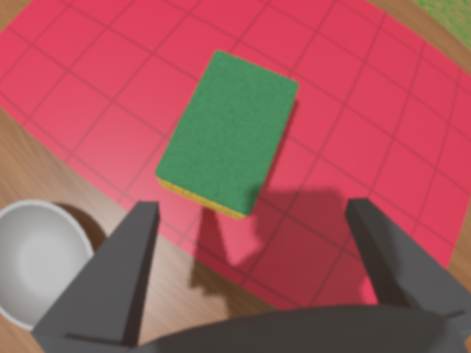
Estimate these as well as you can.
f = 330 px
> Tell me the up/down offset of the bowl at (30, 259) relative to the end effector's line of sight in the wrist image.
Jog 8.3 cm down.
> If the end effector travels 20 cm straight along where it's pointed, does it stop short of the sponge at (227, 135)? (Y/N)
N
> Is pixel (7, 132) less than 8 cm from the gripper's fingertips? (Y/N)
N
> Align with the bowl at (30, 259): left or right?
Left, no doubt.
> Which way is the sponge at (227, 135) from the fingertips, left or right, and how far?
Just about 0.9 cm left.
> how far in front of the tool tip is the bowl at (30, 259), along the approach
Looks like 3.7 cm.
